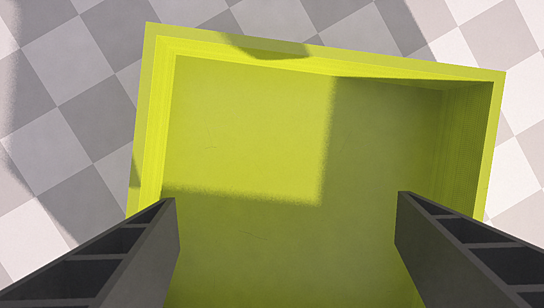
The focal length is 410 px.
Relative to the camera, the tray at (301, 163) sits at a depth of 18 centimeters.
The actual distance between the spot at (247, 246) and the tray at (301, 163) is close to 4 centimeters.
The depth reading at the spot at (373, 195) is 18 centimeters.
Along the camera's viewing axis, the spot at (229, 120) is 18 centimeters out.
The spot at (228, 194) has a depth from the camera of 18 centimeters.
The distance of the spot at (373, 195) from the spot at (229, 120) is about 7 centimeters.
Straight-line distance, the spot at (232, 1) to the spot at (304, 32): 3 centimeters.
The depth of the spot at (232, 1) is 18 centimeters.
